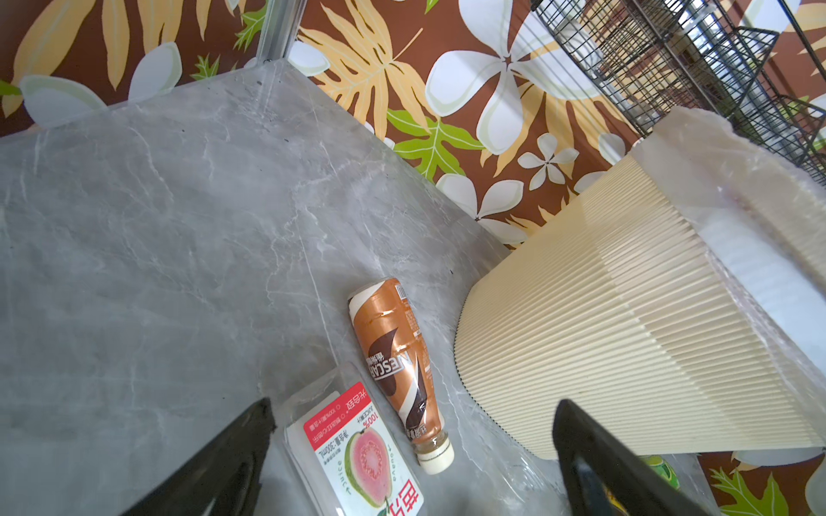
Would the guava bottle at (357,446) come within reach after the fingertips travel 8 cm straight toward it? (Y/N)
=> N
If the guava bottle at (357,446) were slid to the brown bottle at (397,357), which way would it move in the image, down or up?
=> Up
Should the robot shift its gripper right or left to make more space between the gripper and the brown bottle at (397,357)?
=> Right
